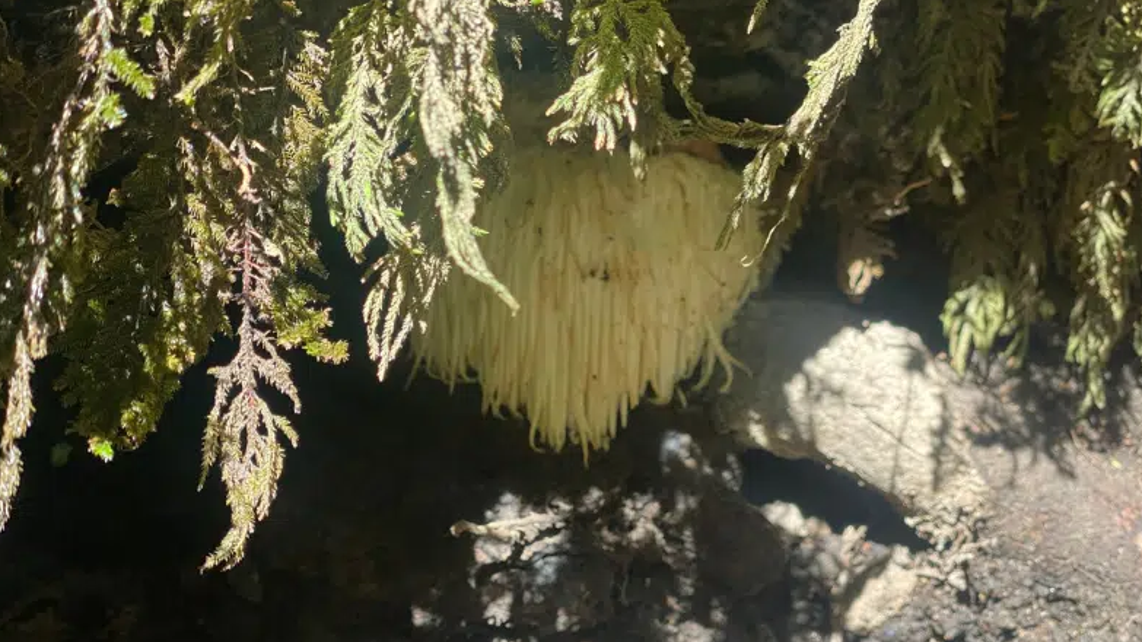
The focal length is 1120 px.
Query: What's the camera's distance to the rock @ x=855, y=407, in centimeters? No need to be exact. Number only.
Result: 40
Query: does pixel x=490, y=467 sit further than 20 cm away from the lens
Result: Yes.
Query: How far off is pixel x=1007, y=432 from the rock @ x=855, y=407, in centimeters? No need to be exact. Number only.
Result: 5
